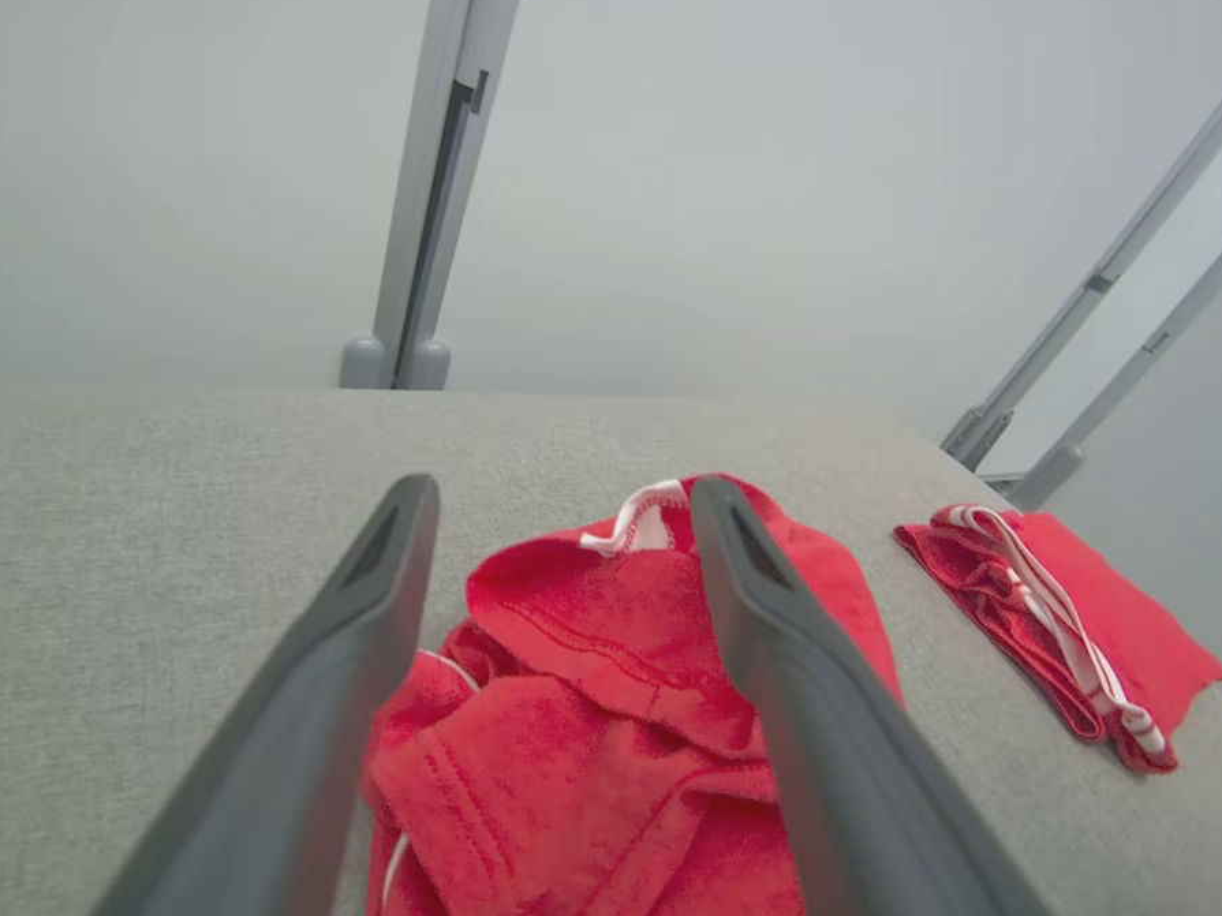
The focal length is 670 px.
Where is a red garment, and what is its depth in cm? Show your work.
Location: (1094, 639)
Endpoints: (950, 506), (1176, 726)
Size in pixels = √((1176 - 950)² + (726 - 506)²) = 315 px
True size ≈ 17.0 cm
Depth = focal length · true size / size in pixels = 670 · 17.0 / 315 = 36.2 cm
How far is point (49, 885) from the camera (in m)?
0.16
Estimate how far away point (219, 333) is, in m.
0.60
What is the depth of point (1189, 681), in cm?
40.2
